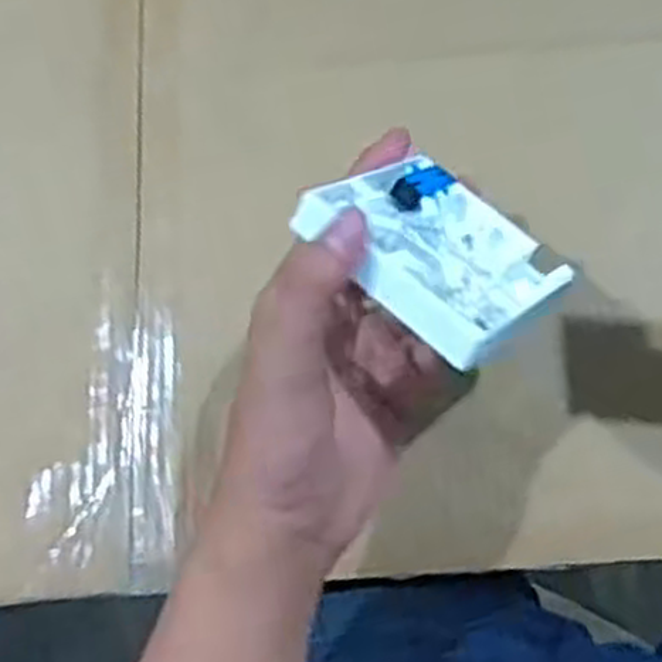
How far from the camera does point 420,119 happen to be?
59.2cm

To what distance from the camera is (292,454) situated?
1.291ft

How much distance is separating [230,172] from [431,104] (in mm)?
118

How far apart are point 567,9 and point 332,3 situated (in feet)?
0.431

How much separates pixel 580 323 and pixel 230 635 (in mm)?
225

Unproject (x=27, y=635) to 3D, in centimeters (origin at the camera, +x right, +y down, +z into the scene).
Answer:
(-33.2, 33.4, 124.8)

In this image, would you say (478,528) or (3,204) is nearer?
(478,528)

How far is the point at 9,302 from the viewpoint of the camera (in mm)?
559

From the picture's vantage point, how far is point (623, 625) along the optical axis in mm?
499

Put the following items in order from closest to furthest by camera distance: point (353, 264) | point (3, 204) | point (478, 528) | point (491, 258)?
point (353, 264)
point (491, 258)
point (478, 528)
point (3, 204)

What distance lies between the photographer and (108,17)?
0.585 m

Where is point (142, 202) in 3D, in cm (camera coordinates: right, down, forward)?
(-9.8, -6.8, 56.9)

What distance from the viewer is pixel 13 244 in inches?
22.14

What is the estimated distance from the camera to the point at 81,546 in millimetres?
535

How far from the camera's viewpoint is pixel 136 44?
1.913 ft

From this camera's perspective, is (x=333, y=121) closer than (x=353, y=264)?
No

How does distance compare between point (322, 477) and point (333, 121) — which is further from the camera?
point (333, 121)

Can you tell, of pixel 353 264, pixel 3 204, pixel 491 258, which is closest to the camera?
pixel 353 264

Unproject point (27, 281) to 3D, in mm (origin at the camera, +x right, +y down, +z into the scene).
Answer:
(-153, -26, 559)

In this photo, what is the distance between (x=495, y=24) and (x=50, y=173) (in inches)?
10.03

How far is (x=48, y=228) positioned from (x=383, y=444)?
0.224 m

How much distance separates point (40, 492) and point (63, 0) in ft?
0.857

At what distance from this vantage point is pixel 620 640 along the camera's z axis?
496mm
